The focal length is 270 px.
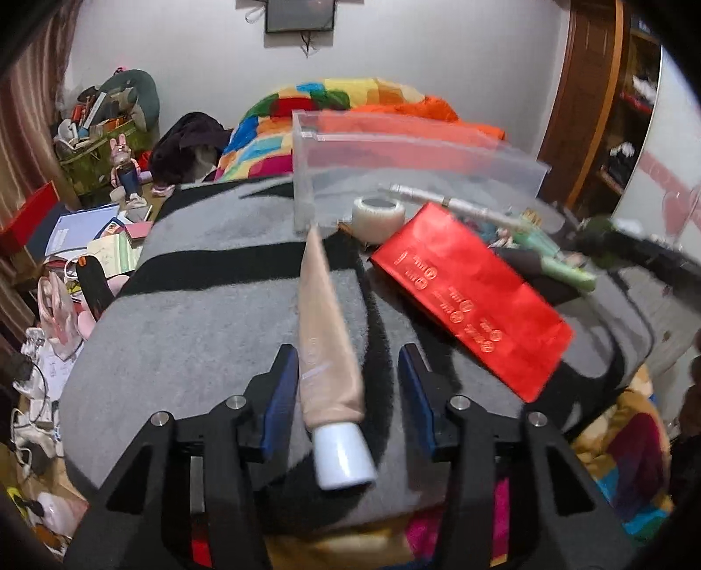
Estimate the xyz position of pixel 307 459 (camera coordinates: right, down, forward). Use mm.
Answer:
(-18, 72, 92)

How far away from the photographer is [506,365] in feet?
0.404

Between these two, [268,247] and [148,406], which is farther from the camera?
[268,247]

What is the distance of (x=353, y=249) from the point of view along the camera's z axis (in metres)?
0.198

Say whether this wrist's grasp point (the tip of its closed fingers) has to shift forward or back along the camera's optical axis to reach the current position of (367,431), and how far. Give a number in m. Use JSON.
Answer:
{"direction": "back", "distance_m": 0.028}

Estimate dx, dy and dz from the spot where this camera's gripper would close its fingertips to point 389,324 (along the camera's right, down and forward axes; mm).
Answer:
(22, -12, 18)

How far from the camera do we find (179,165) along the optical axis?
29.79 inches

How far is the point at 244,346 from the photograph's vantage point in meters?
0.131

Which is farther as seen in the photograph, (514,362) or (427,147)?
(427,147)

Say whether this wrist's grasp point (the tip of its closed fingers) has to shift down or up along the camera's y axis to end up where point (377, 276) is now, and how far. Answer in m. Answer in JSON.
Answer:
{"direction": "up", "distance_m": 0.040}

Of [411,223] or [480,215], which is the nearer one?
[411,223]

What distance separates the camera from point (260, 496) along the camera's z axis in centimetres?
7.7

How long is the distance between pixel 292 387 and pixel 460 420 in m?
0.066

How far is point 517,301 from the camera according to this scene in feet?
0.448

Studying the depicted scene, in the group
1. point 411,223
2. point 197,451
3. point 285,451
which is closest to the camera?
point 197,451

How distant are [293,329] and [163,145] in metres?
0.990

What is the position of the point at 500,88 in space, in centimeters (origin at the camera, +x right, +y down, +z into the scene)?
(116.5, -151.8, 144.3)

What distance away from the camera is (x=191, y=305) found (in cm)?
14.5

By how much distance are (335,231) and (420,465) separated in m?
0.175

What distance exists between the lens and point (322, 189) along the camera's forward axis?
0.195 meters

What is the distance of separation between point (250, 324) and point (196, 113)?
111.3 cm

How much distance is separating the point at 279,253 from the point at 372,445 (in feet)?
0.459

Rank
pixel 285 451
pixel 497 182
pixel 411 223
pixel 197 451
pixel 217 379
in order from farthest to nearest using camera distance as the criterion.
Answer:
pixel 497 182
pixel 411 223
pixel 217 379
pixel 285 451
pixel 197 451

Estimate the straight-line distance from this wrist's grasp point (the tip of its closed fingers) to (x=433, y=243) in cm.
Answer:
7.7

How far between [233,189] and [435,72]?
74.09 inches

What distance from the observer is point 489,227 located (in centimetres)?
21.1

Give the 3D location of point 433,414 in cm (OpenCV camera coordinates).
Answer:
(2.5, 4.0, 7.2)
